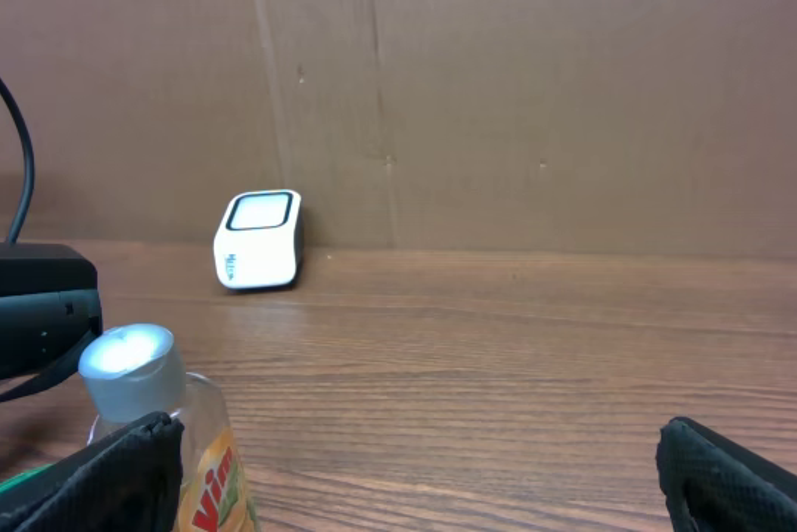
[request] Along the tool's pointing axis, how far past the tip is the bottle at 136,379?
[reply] 0.062 m
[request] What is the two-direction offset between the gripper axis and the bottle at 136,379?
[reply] 0.103 m left, 0.034 m down
